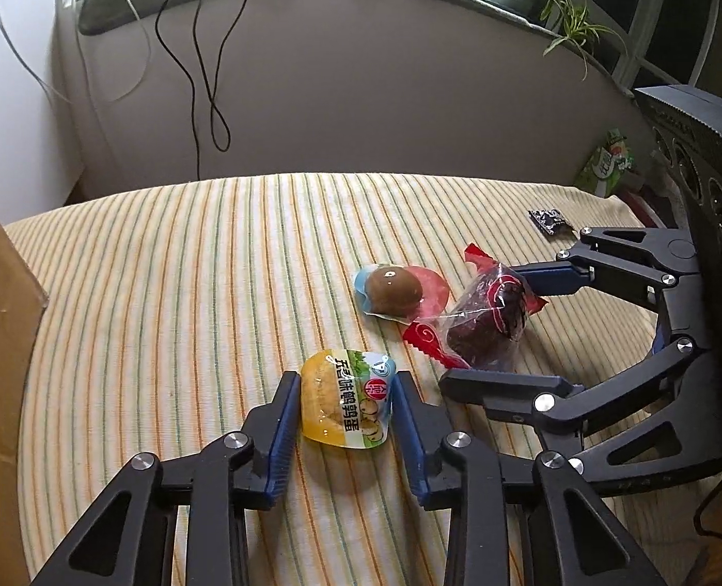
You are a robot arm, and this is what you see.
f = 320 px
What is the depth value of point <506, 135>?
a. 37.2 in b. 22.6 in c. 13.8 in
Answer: b. 22.6 in
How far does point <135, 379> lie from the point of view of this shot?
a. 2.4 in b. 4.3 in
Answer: b. 4.3 in
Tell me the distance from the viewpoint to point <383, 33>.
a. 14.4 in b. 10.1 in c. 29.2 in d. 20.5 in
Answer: a. 14.4 in
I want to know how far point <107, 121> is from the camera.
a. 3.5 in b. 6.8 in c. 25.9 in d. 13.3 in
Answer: d. 13.3 in
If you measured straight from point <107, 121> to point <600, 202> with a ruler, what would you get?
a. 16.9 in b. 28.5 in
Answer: b. 28.5 in
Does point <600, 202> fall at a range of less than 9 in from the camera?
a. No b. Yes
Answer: a. No
